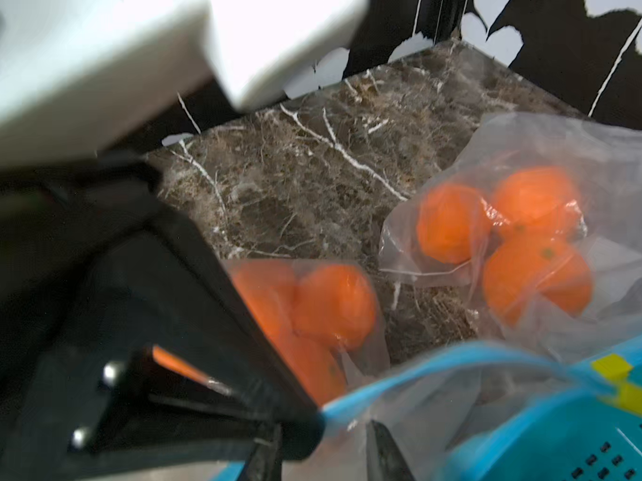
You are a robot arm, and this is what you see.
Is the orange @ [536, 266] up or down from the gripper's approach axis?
down

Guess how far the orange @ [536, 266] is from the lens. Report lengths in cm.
about 24.2 cm

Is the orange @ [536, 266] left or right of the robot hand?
right

